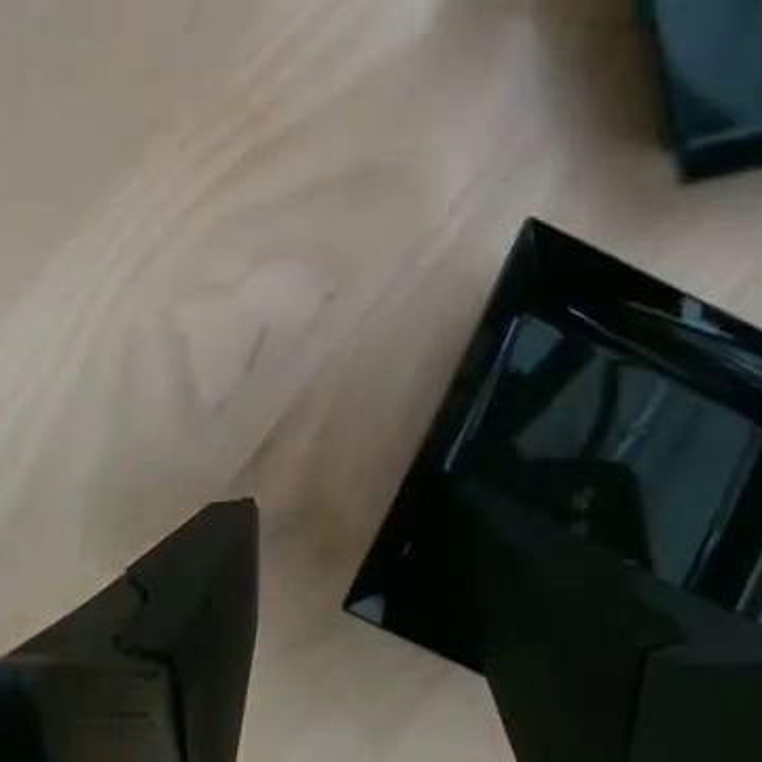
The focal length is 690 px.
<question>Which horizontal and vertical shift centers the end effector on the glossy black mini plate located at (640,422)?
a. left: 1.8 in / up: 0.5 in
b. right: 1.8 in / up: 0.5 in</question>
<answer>b. right: 1.8 in / up: 0.5 in</answer>
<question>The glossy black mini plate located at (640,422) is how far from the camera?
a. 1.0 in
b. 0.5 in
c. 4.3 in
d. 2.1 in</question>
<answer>c. 4.3 in</answer>
